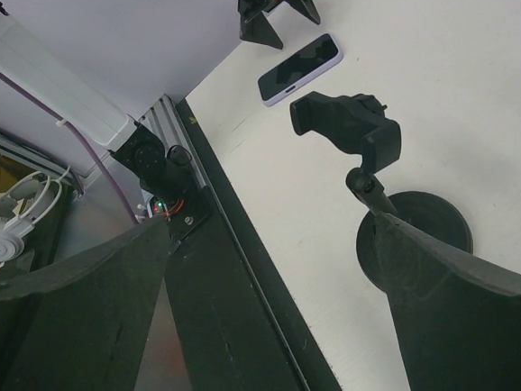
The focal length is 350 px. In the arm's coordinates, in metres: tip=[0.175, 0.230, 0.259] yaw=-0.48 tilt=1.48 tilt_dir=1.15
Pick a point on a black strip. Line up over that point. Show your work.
Black strip: pixel (312, 363)
Going straight down, the gripper lands at: (417, 322)
Error right in the image ≈ -0.112 m
Error up in the image ≈ -0.028 m
Image right, in the arm's axes = (cos(yaw), sin(yaw)) = (cos(-0.48), sin(-0.48)) = (0.887, -0.462)
Image up, in the arm's axes = (-sin(yaw), cos(yaw)) = (0.462, 0.887)
Move = error right × image right + error up × image up = -0.112 × (0.887, -0.462) + (-0.028) × (0.462, 0.887) = (-0.112, 0.027) m
Target = tip + move = (0.175, 0.230) + (-0.112, 0.027) = (0.063, 0.257) m
Length of the move = √((-0.112)² + 0.027²) = 0.115 m
Lined up to begin with (within 0.02 m)? 0.115 ≥ 0.02, so no
